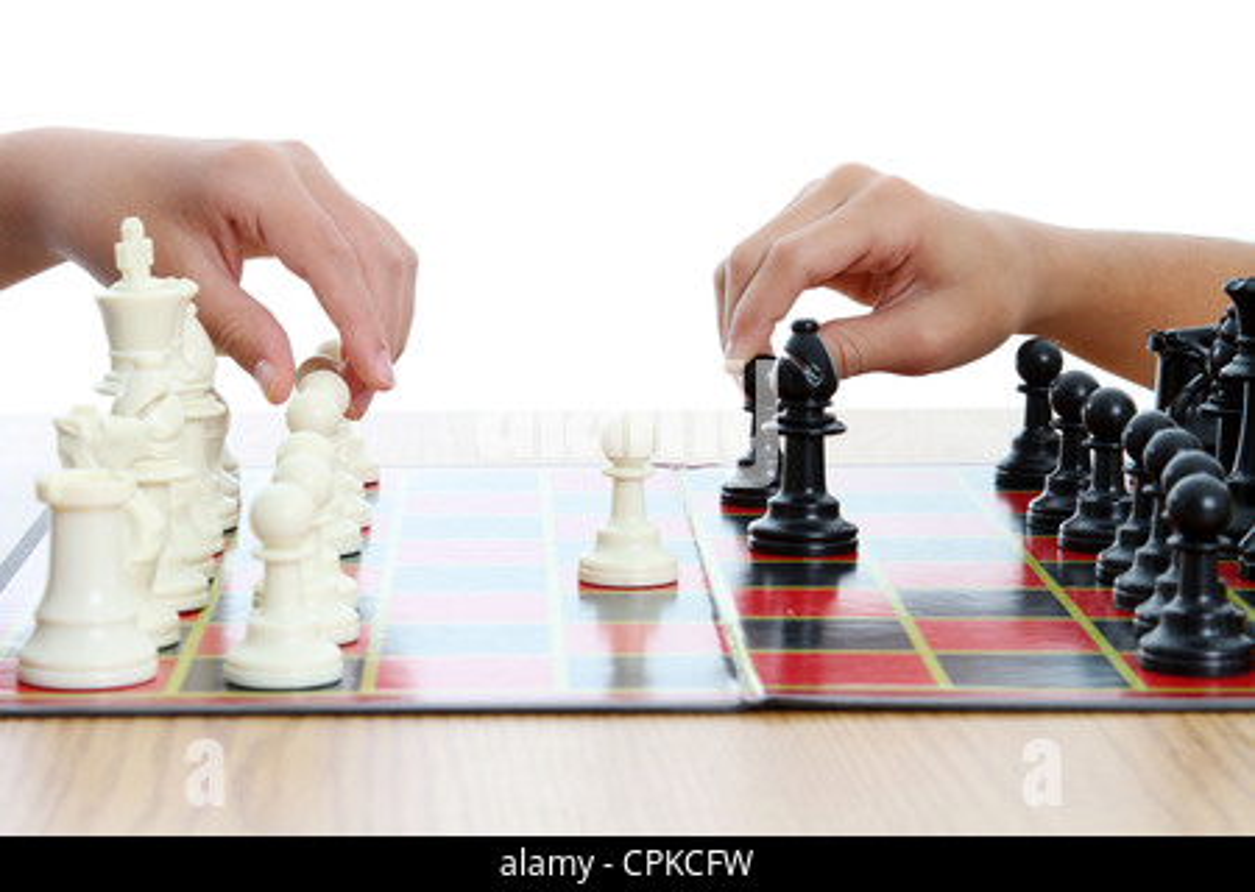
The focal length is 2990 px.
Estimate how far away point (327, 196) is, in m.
0.98
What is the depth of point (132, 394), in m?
0.81
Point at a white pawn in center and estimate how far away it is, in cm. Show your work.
Position in the image: (628, 514)
Opposite edges: (628, 413), (628, 586)
Span in the image = 586 − 413 = 173 px
True span ≈ 4.7 cm
Depth = focal length × true span ÷ span in the image = 2990 × 4.7 ÷ 173 = 81.2 cm
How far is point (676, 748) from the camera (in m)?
0.67
